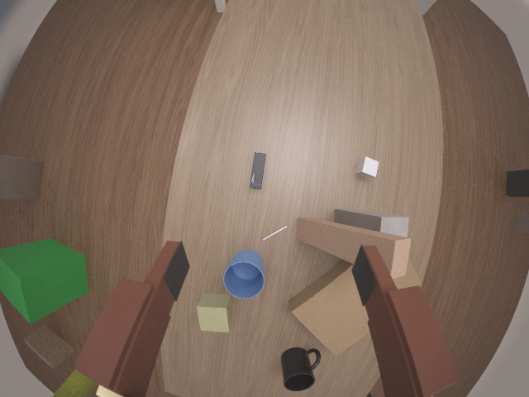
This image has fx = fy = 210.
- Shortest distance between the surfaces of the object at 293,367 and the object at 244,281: 20.8 cm
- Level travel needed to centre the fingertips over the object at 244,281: 10.5 cm
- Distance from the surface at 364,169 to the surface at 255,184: 21.2 cm
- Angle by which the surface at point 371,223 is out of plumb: 0°
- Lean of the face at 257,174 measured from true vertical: 90°
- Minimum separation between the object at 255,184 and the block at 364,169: 18.8 cm
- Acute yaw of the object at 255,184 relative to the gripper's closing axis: 83°
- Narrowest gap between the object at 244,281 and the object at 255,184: 12.0 cm
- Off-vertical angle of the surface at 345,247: 16°
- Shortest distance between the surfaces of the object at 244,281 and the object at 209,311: 4.5 cm
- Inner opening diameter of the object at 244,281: 6.5 cm
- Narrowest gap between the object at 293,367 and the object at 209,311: 15.6 cm
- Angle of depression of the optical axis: 89°
